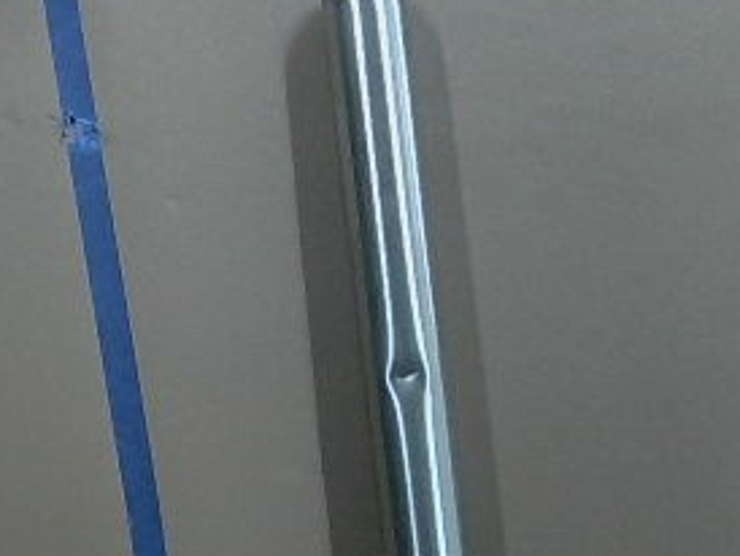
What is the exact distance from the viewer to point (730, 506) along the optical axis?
39.7 cm

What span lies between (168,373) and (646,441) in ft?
0.479

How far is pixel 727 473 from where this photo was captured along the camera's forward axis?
0.397 meters

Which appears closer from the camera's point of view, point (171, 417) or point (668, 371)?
point (171, 417)

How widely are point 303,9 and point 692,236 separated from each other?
136 mm

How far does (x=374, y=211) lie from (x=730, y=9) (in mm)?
129

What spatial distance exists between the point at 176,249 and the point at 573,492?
14.0cm

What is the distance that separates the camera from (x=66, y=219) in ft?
1.185

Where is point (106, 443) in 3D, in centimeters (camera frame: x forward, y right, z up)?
(36.3, -7.7, -4.9)

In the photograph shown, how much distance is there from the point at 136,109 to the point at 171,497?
11.5 centimetres

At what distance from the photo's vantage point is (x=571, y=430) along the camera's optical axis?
38.8 centimetres

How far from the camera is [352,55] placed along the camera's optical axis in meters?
0.361

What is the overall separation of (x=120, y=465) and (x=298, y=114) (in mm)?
117

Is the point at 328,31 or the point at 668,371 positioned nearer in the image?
the point at 328,31

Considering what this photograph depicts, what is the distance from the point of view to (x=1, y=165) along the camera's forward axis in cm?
35.8

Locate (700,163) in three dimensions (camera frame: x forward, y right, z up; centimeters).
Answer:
(39.5, 9.9, 3.5)

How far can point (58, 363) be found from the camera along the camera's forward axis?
1.184ft

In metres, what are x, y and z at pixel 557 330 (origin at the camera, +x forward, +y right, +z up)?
(0.387, 0.056, -0.016)

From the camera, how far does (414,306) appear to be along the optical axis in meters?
0.360

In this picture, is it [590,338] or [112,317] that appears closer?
[112,317]

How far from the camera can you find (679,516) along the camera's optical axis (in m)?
0.394
